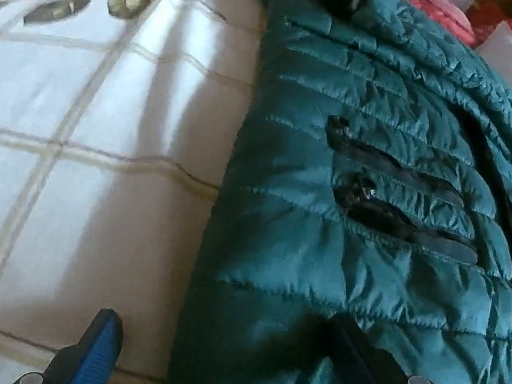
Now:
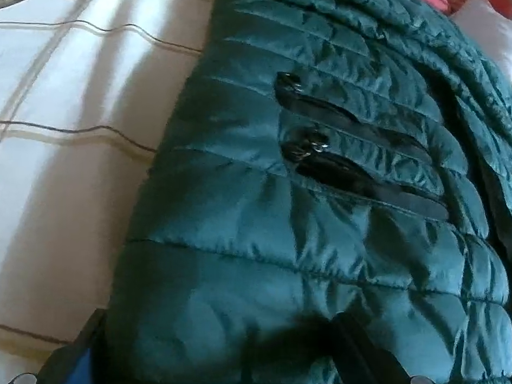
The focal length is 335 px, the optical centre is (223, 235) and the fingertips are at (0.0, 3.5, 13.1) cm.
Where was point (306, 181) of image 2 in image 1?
[356, 226]
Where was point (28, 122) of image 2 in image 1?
[83, 145]
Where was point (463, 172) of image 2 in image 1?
[492, 216]
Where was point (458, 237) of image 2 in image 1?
[486, 280]
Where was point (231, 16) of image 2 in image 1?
[282, 53]
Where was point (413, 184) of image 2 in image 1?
[447, 228]
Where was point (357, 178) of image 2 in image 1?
[401, 224]
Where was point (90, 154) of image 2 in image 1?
[149, 184]
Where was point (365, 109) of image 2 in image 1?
[406, 153]
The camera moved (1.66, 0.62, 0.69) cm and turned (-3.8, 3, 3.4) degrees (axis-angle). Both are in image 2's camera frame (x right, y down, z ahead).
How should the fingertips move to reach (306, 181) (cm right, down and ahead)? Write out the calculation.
Match in image 1: (356, 226)
Lens distortion: too large to triangulate
Depth ~ 13.7 cm
Right of the camera = (x - centre x) * depth / focal length = (306 - 223) * 13.7 / 335 = 3.4 cm
Down from the camera = (y - centre y) * depth / focal length = (181 - 235) * 13.7 / 335 = -2.2 cm
Offset = (right, down, depth) - fingertips = (3.4, -2.2, 13.7) - (0.0, 3.5, 13.1) = (3.4, -5.7, 0.6) cm
Between the fingers? no
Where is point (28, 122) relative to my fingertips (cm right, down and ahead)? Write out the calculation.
Match in image 1: (83, 145)
Lens distortion: too large to triangulate
Depth ~ 14.0 cm
Right of the camera ~ -9.7 cm
Down from the camera ~ -5.6 cm
Offset = (right, down, depth) - fingertips = (-9.7, -5.6, 14.0) - (0.0, 3.5, 13.1) = (-9.7, -9.1, 0.9) cm
Between the fingers? no
